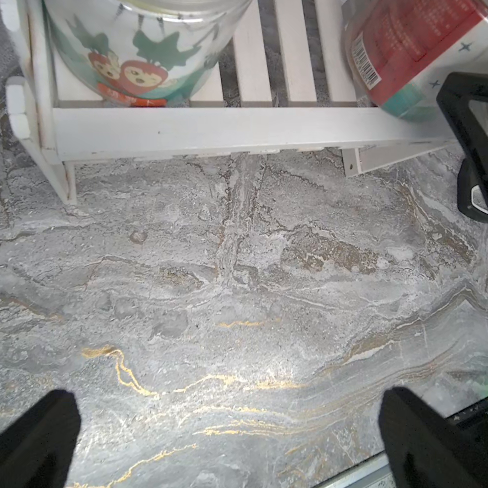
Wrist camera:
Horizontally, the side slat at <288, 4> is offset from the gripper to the right.
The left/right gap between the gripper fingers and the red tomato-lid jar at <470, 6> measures 4in to the right.
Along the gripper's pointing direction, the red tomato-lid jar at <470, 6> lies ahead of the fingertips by 4in.
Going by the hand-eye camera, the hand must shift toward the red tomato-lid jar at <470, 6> up.
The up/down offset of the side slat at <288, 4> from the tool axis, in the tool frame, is 4in up.
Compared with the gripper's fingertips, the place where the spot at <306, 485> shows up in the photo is lower.
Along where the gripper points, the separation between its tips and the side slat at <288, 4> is 7in.
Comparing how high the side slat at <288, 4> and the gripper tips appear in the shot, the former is higher.
